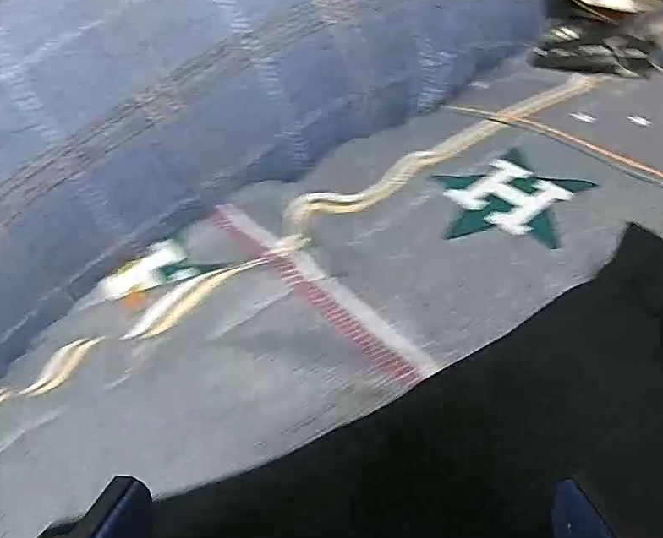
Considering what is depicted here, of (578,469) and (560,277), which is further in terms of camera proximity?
(560,277)

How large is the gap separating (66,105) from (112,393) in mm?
198

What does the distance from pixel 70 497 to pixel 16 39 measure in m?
0.295

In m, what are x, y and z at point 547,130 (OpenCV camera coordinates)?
(0.164, -0.110, 0.368)

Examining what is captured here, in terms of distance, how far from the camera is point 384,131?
1.474 ft

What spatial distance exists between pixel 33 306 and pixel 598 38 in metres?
0.580

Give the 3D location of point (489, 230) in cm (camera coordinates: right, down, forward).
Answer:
(9.2, -2.4, 29.6)

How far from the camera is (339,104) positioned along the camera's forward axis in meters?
0.427

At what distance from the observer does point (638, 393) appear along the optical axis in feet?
0.604

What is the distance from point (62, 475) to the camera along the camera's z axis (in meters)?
0.235

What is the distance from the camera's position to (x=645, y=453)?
0.552 ft

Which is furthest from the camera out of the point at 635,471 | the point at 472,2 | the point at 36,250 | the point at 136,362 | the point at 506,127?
the point at 472,2

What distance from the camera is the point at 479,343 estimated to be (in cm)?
23.9

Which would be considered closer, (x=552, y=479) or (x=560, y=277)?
(x=552, y=479)

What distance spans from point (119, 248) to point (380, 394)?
0.240 metres

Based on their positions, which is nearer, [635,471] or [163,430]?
[635,471]

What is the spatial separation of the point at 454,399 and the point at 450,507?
0.049 meters

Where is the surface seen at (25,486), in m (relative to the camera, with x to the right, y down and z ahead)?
(-0.172, 0.115, 0.234)

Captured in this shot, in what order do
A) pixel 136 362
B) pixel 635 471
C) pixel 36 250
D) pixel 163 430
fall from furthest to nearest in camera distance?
1. pixel 36 250
2. pixel 136 362
3. pixel 163 430
4. pixel 635 471

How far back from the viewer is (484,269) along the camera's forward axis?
273 mm

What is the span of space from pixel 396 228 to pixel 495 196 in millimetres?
69

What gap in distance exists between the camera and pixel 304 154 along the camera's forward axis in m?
0.428

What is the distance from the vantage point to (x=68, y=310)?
0.360 metres
